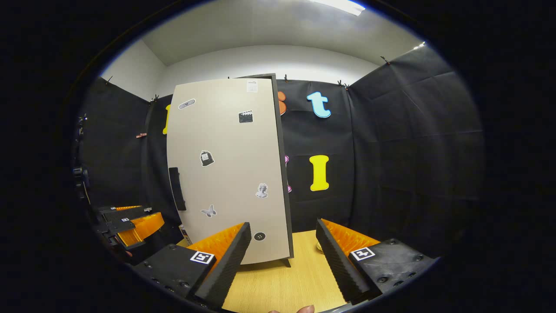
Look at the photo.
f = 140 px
- Could you check which is nearer to the camera, the surface at (288, 60) or the surface at (190, 217)?
- The surface at (190, 217) is the nearer one.
- Relative to the camera, is the surface at (230, 100) farther off than the surface at (304, 236)? Yes or no?
- no
- Which one is less deep in the scene, the surface at (293, 228) or the surface at (272, 230)?
- Should be the surface at (272, 230).
